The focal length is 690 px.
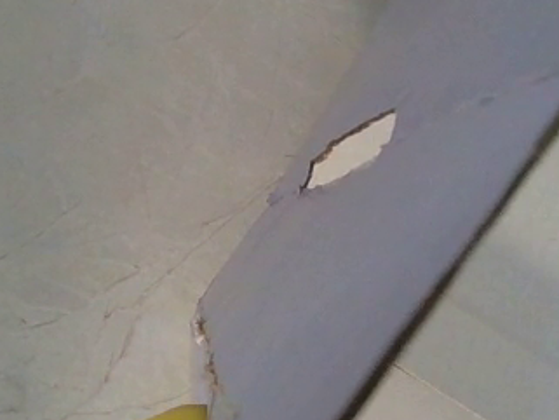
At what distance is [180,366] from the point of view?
202 millimetres

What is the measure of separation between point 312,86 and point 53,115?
0.079 m

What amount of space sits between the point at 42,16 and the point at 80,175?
5.0cm

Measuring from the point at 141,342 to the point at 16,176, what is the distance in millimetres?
62

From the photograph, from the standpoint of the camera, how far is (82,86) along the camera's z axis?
201 millimetres

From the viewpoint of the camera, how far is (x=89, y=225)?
0.200 meters

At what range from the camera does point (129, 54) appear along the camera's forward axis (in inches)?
7.97

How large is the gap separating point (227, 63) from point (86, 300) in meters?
0.082

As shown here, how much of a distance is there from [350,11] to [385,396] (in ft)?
0.379

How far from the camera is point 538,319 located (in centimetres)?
21.1

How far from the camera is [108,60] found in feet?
0.662

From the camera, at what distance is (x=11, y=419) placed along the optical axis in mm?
196

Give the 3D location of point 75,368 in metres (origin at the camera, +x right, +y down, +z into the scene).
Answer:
(-0.060, 0.047, 0.198)

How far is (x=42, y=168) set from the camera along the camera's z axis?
0.653 ft

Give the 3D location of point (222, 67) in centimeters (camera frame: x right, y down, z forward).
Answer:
(-1.8, -4.3, 20.5)

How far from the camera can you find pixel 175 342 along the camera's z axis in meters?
0.202

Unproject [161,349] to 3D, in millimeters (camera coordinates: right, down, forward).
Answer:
(-35, 41, 201)

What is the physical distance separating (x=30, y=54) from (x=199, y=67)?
0.051 metres
